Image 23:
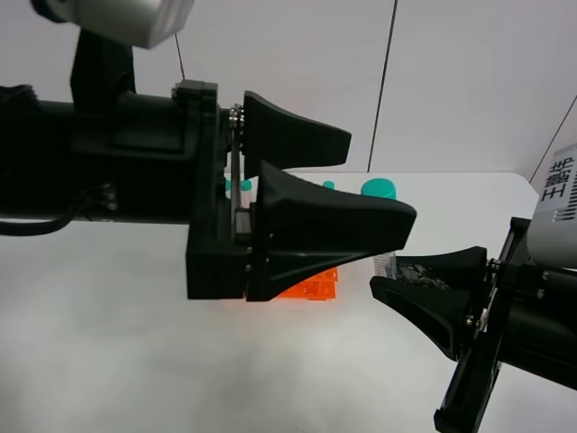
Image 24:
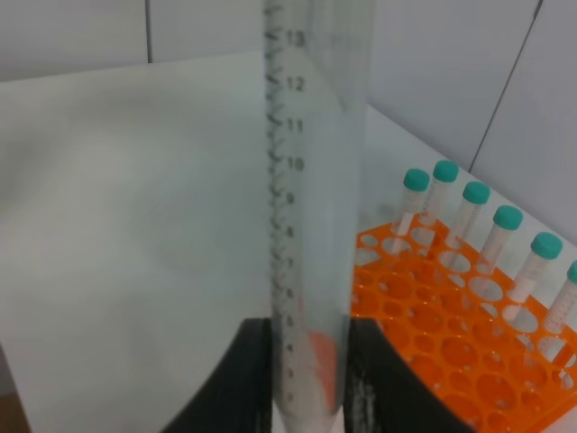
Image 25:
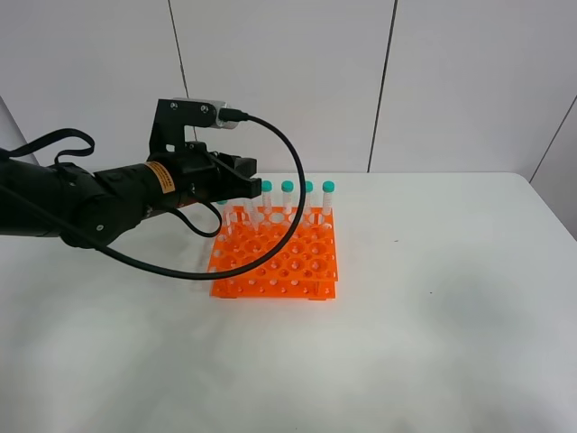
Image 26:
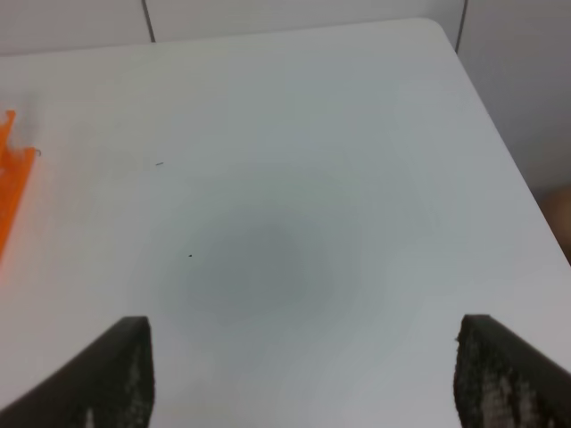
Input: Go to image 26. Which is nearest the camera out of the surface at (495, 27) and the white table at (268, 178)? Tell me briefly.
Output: The white table at (268, 178), it seems.
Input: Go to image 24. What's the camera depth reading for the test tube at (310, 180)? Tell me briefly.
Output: About 9 cm.
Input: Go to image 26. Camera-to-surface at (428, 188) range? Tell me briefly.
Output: The depth is 51 cm.
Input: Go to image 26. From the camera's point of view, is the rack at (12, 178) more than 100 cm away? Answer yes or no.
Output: No.
